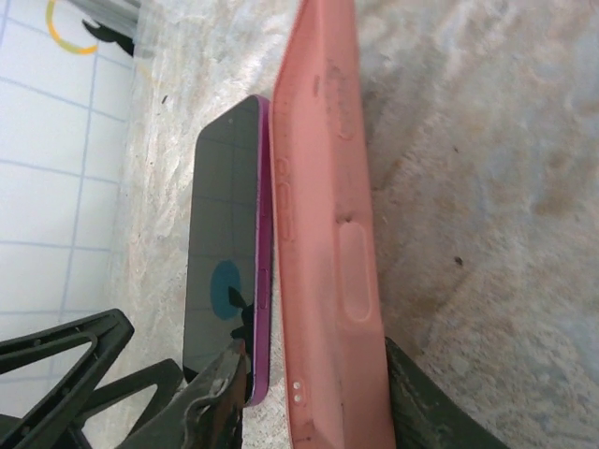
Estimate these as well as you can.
Operator: Locate the phone case at 346,379 first; is the glossy phone at 227,298 on its left or right side in the image?
Robot: left
Operator: Versus the glossy phone at 227,298, is the phone case at 346,379 closer or farther in camera depth?
Robot: closer
